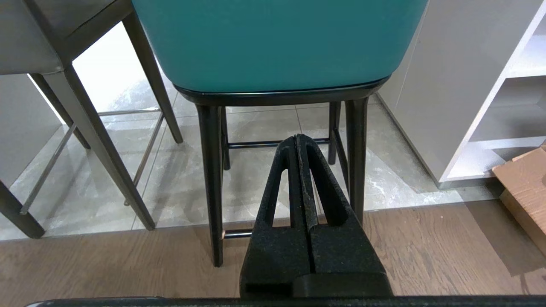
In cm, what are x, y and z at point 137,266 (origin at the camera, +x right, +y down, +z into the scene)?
(-38.3, 31.7, 77.6)

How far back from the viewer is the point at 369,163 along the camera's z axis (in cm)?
103.5

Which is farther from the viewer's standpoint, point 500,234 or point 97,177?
point 97,177

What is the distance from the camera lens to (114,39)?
206.3 cm

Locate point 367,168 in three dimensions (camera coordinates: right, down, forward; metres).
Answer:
(0.349, 0.052, 1.017)

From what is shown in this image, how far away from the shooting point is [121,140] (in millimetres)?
1185

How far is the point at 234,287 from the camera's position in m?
0.73

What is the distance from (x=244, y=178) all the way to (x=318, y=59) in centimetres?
70.8

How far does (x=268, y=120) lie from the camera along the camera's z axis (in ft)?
4.14

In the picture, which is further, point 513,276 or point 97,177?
point 97,177

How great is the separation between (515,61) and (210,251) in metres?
0.87

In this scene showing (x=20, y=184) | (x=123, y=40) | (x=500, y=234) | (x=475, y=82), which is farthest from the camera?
(x=123, y=40)

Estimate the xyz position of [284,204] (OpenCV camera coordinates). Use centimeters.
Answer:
(3.9, 16.7, 91.8)

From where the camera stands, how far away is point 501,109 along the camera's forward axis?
1.05 metres

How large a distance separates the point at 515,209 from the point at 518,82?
20.06 inches

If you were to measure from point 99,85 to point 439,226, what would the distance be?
5.800 ft

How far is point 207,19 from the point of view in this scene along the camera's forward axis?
0.31 metres

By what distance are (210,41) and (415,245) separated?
779 mm

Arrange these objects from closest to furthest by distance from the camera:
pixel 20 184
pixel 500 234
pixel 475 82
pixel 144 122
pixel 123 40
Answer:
pixel 475 82
pixel 500 234
pixel 20 184
pixel 144 122
pixel 123 40

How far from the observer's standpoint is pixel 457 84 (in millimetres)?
719

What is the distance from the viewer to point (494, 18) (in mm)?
589

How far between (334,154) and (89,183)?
90.2 centimetres

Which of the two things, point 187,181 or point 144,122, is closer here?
point 187,181
